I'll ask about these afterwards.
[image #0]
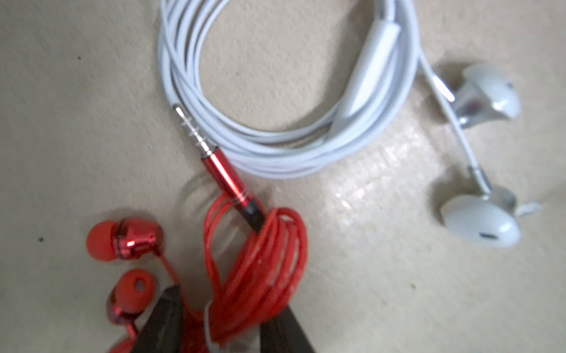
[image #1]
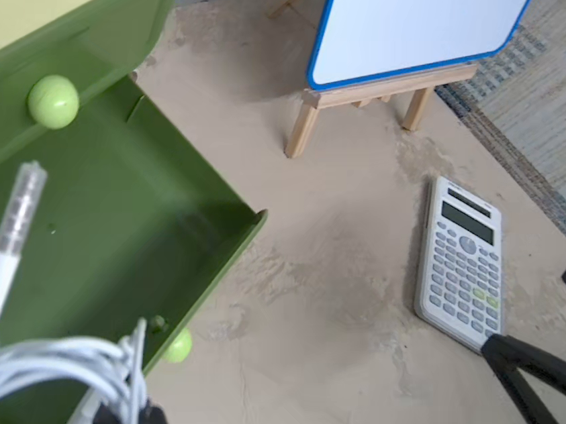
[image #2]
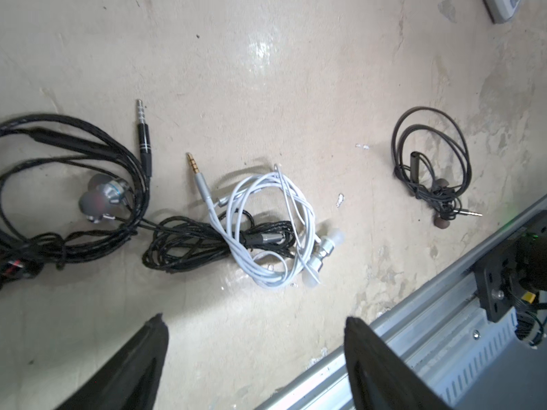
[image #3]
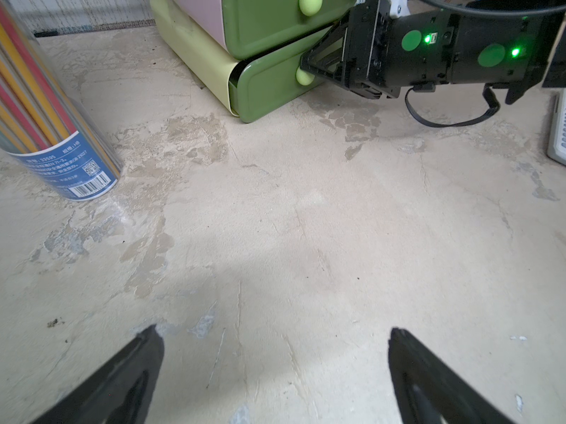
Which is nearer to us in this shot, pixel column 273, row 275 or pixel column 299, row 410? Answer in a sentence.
When pixel column 273, row 275 and pixel column 299, row 410 are compared by distance to the camera, the closer is pixel column 299, row 410.
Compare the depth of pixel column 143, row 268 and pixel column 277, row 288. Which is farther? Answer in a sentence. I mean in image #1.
Of pixel column 143, row 268 and pixel column 277, row 288, the camera is farther from pixel column 277, row 288.
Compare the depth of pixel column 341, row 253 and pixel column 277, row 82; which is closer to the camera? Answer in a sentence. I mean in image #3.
Comparing pixel column 341, row 253 with pixel column 277, row 82, the nearer to the camera is pixel column 341, row 253.
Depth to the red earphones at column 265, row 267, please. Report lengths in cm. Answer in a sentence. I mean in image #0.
Looking through the camera, the red earphones at column 265, row 267 are about 8.0 cm away.
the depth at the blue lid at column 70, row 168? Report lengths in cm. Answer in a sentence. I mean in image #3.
The distance from the camera to the blue lid at column 70, row 168 is 20.4 cm.
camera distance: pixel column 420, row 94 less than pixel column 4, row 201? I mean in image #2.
no
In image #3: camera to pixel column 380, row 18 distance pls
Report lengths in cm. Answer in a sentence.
Along the camera's viewing axis, pixel column 380, row 18 is 20.9 cm out.
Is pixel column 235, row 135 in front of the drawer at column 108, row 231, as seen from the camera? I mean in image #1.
no
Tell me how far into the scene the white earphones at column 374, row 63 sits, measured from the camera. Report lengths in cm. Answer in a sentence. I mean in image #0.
In camera coordinates, the white earphones at column 374, row 63 have a depth of 7.8 cm.
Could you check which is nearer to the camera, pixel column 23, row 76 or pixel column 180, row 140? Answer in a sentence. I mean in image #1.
When pixel column 23, row 76 and pixel column 180, row 140 are compared by distance to the camera, the closer is pixel column 23, row 76.
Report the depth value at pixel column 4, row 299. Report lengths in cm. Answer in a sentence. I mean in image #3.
The camera is separated from pixel column 4, row 299 by 19.4 cm.
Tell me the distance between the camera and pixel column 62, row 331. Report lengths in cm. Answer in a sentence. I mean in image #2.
By my estimate, pixel column 62, row 331 is 11.1 cm from the camera.
